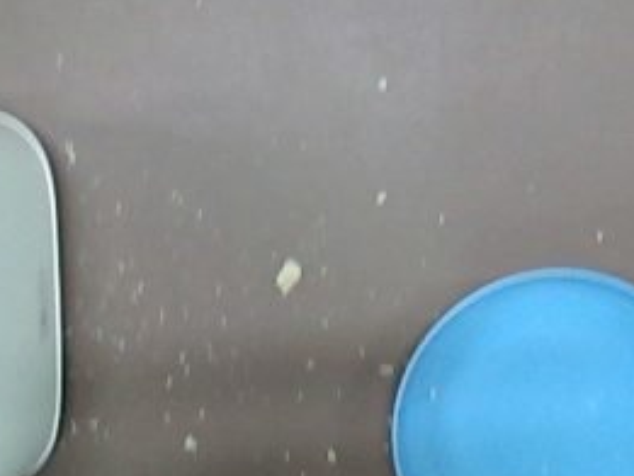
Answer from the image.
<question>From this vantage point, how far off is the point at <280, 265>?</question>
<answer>Approx. 58.8 cm</answer>
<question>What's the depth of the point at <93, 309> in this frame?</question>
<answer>Approx. 59.4 cm</answer>
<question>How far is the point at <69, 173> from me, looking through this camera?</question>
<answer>Approx. 58.7 cm</answer>
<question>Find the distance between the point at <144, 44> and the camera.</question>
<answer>Approx. 58.0 cm</answer>
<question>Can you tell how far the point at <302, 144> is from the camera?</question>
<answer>Approx. 58.2 cm</answer>
